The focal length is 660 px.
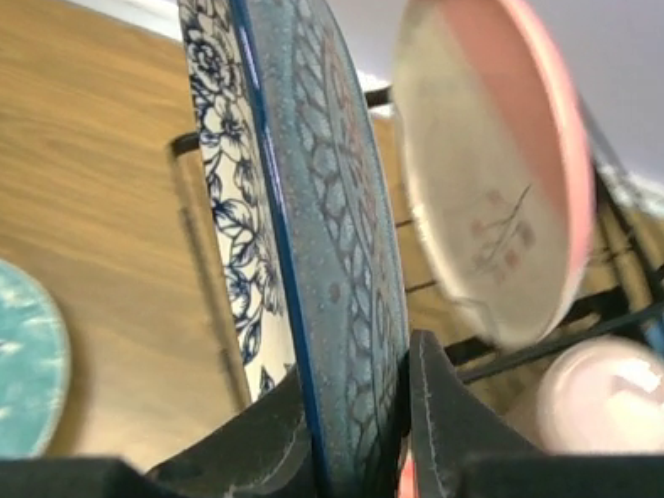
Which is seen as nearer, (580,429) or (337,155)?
(337,155)

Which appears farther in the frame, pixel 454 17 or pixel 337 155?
pixel 454 17

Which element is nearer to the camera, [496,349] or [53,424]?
[496,349]

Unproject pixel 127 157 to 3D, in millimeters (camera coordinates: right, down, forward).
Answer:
(-170, -77, 578)

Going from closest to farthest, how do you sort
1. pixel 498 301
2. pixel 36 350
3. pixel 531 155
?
pixel 531 155
pixel 498 301
pixel 36 350

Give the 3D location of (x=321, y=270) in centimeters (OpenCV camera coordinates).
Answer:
(-0.1, 0.3, 9.2)

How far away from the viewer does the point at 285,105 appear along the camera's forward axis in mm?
90

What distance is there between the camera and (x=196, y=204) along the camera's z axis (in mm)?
558

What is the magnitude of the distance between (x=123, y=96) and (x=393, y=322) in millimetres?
545

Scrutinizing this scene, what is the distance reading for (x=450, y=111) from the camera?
0.378 metres

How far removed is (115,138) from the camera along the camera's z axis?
23.05 inches

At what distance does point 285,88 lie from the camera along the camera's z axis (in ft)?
0.301

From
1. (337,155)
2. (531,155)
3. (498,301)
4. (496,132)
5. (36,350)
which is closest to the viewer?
(337,155)

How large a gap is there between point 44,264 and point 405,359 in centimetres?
47.3

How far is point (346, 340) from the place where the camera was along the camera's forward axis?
0.096 m

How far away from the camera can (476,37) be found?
1.075ft

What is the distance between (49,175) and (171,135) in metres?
0.102

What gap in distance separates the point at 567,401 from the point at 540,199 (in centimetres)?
11.6

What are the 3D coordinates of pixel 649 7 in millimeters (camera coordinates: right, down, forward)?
(223, -170, 443)

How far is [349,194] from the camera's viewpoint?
104 mm

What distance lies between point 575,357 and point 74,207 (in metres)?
0.406

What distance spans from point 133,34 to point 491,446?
0.633m

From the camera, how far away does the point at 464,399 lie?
9.8cm
